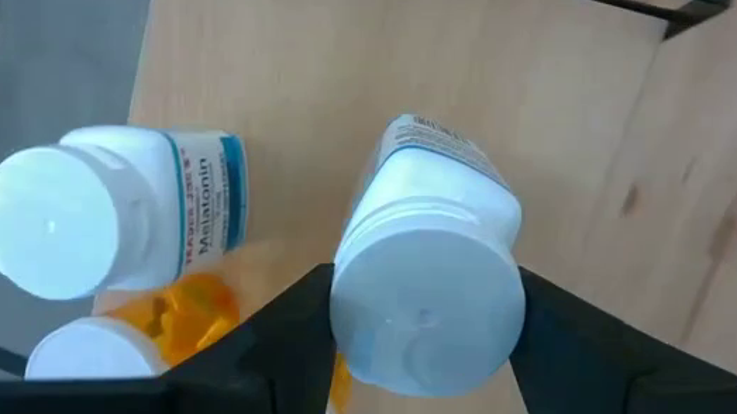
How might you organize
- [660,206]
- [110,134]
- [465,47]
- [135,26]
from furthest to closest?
[135,26] > [660,206] > [465,47] > [110,134]

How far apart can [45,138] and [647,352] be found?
5.070 feet

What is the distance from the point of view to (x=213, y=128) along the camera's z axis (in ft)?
0.629

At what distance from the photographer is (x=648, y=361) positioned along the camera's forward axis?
0.062 meters

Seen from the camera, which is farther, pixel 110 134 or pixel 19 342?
pixel 19 342

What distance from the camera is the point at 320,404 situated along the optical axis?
0.086 metres

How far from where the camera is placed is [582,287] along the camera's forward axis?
0.323m

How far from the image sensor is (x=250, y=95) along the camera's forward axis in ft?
0.615

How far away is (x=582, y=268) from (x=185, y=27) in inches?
11.36

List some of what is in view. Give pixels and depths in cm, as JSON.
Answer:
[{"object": "white cap", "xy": [424, 286], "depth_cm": 8.5}, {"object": "blue label", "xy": [207, 199], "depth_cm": 15.4}]

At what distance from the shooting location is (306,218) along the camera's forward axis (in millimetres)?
193

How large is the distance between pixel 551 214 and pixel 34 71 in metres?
1.501

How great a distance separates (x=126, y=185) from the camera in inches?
4.69

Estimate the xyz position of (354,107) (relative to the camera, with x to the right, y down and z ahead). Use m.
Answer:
(-0.006, -0.040, 0.183)

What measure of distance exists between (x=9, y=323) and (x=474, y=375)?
5.673 ft

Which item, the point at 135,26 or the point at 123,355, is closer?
the point at 123,355

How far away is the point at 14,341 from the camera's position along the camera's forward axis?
139.1cm

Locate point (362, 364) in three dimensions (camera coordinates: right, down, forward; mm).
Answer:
(-1, 31, 91)
